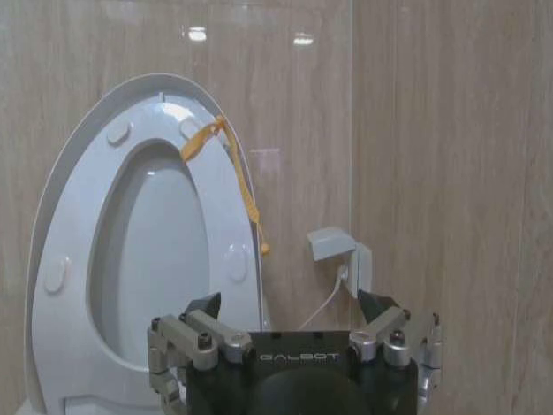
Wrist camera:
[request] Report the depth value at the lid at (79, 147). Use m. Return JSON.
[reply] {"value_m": 0.533}
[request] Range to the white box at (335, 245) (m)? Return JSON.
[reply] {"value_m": 0.717}
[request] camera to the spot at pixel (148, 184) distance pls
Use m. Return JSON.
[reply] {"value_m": 0.556}
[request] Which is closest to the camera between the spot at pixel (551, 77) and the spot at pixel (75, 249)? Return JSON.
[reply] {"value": "spot at pixel (551, 77)"}
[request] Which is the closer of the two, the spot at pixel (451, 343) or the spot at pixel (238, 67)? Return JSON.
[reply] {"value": "spot at pixel (451, 343)"}
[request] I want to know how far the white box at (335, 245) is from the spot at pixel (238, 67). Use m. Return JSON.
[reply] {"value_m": 0.463}
